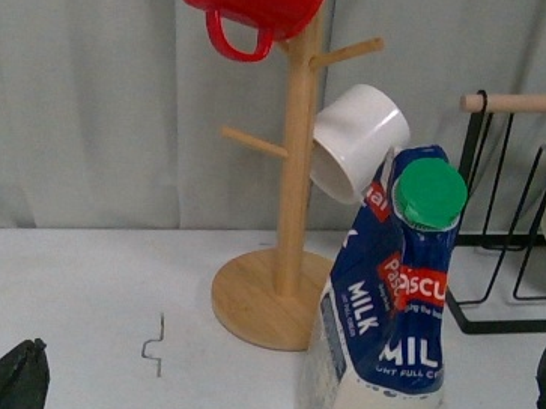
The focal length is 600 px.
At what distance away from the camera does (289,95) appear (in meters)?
0.414

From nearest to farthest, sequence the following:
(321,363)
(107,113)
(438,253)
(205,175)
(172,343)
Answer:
(438,253) < (321,363) < (172,343) < (107,113) < (205,175)

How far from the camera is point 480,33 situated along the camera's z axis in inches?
20.23

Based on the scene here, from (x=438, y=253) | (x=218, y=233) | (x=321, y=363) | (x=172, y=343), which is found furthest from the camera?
(x=218, y=233)

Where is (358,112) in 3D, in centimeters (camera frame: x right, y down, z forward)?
(6.3, -6.8, 45.3)

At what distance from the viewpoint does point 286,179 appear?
0.443 m

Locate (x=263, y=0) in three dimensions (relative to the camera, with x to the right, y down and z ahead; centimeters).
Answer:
(-0.6, -11.3, 33.8)

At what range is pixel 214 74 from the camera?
0.488m

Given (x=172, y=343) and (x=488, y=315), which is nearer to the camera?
(x=172, y=343)

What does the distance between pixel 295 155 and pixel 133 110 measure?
0.532ft

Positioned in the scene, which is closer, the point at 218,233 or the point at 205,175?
the point at 205,175

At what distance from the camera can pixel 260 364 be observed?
0.451m

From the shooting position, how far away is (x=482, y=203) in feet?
1.906

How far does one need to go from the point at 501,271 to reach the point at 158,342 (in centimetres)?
31.9

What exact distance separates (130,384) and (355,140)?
240mm

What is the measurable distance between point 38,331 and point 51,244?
130 mm

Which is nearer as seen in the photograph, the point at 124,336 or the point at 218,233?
the point at 124,336

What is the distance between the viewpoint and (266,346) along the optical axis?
0.460 metres

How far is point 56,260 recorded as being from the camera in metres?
0.551

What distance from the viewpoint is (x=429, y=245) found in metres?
0.266

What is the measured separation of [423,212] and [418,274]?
3.1 centimetres

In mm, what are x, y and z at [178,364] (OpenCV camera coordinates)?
(-71, 120, 445)

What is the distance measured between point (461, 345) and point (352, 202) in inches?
5.66
